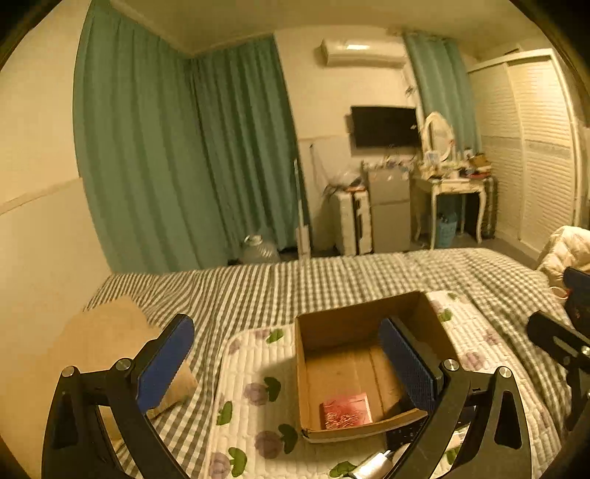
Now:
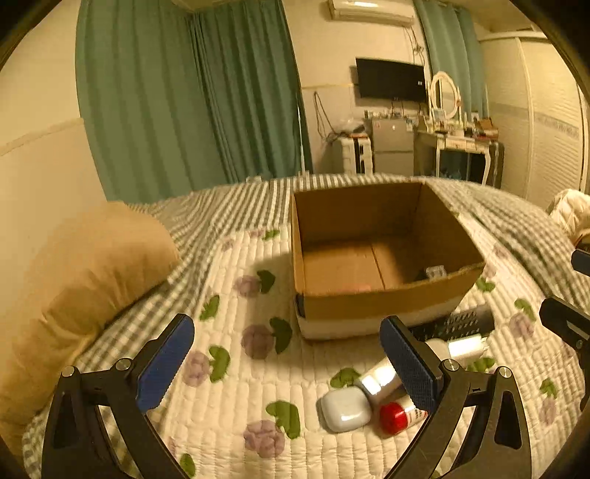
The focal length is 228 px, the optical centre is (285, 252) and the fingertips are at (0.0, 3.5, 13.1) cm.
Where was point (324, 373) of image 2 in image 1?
[324, 466]
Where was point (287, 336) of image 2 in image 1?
[293, 440]
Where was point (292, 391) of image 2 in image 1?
out of view
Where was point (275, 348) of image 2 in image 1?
[284, 450]
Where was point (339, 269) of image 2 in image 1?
[339, 376]
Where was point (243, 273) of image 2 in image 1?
[251, 379]
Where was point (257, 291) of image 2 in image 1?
[265, 399]
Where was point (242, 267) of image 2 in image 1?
[250, 373]
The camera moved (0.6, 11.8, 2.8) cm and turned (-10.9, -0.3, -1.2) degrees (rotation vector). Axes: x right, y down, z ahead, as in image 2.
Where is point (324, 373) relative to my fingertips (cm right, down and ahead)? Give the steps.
Match in image 1: (324, 466)
Lens distortion: too large to triangulate
Depth by eye ≈ 22.8 cm
Right of the camera ≈ 4.3 cm
Down from the camera ≈ 13.6 cm
From the fingertips = (right, down, depth) - fingertips = (4.3, 13.6, 22.8) - (0.0, 3.5, 13.1) = (4.3, 10.1, 9.7) cm
Is that point where the fingertips would close? no
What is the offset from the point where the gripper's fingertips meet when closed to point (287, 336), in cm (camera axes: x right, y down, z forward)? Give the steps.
Match in image 1: (293, 440)
Lens distortion: too large to triangulate
Depth by eye ≈ 26.6 cm
Right of the camera ≈ 0.2 cm
Down from the camera ≈ 10.3 cm
From the fingertips = (right, down, depth) - fingertips = (0.2, 10.3, 26.6) - (0.0, 3.5, 13.1) = (0.2, 6.8, 13.5) cm
Is that point where the fingertips would close? no
